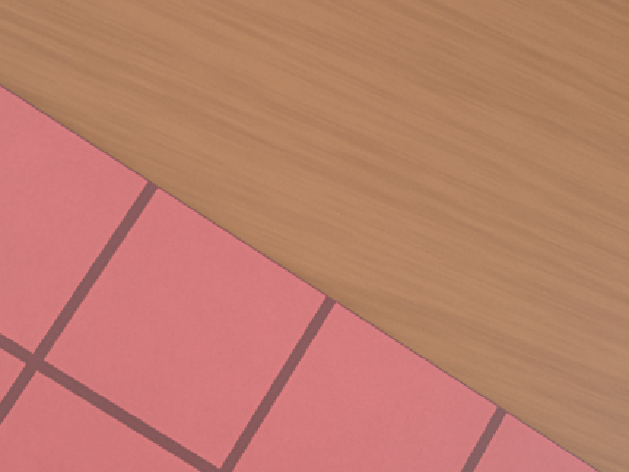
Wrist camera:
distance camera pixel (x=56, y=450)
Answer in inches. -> 4.0
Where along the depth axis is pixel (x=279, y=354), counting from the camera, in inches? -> 4.2
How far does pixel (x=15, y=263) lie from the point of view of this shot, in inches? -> 4.0
